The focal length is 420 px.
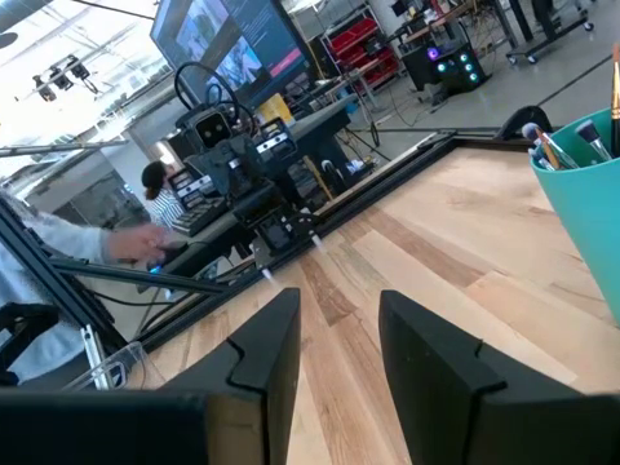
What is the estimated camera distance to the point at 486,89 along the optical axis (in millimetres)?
4530

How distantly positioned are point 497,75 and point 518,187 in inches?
192.26

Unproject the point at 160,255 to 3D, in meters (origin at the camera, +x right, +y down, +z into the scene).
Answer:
(-0.372, 0.056, 1.035)

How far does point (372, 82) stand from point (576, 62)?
226.9 cm

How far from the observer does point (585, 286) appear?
1.082 feet

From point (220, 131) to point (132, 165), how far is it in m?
4.437

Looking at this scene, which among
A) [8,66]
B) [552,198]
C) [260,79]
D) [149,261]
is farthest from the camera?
[8,66]

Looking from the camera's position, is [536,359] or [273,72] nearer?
[536,359]

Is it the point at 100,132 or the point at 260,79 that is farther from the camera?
the point at 100,132

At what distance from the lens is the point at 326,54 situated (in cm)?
504.5

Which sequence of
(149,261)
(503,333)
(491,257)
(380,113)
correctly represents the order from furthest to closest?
(380,113) → (149,261) → (491,257) → (503,333)

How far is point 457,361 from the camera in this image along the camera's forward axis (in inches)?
2.68

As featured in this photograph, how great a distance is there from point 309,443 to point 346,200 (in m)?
0.530

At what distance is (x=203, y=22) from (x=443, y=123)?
363.9 centimetres

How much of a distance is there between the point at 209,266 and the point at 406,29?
4.741 m

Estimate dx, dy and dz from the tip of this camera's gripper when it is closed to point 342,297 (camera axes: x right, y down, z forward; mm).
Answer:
(33, 64, 425)

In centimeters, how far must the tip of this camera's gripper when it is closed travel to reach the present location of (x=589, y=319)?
27.6

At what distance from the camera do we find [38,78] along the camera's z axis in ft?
13.409

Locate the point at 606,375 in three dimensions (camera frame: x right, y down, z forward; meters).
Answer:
(0.184, 0.089, 0.261)

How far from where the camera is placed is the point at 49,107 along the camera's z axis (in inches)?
166.73

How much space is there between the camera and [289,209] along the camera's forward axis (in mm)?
782

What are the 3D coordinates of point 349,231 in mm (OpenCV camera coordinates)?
(66, -1, 713)

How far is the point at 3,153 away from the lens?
410.8 centimetres

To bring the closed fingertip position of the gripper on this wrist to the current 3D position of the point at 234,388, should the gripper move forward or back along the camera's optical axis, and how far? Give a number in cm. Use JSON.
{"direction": "back", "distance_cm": 5.1}

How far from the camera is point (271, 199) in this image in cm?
74.9

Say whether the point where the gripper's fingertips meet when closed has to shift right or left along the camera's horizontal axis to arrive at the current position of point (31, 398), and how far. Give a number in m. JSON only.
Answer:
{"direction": "left", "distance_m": 0.032}

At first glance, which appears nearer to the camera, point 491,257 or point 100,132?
point 491,257
